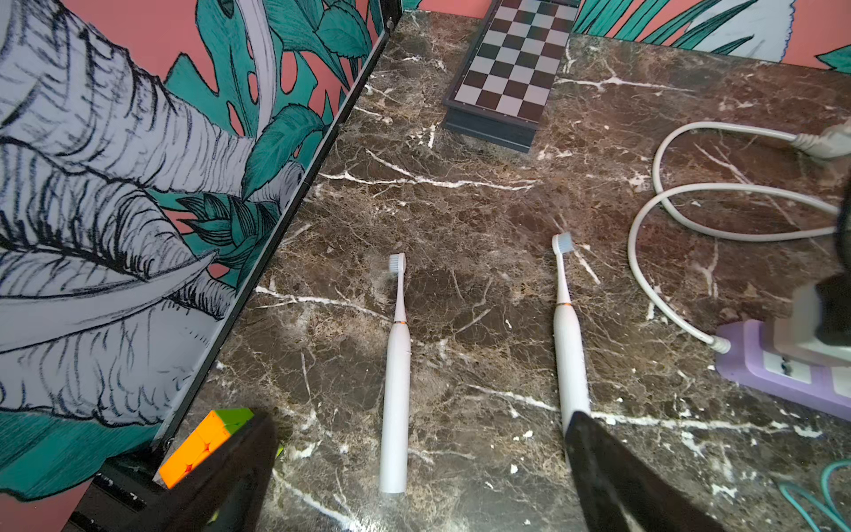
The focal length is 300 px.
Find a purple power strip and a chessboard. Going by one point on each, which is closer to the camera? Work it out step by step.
Purple power strip: at (737, 362), depth: about 26.6 cm
Chessboard: at (497, 95), depth: about 38.6 cm
Comparison: 26.6 < 38.6
Answer: purple power strip
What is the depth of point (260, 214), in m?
0.405
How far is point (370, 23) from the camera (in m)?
0.535
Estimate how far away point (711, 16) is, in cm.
43.1
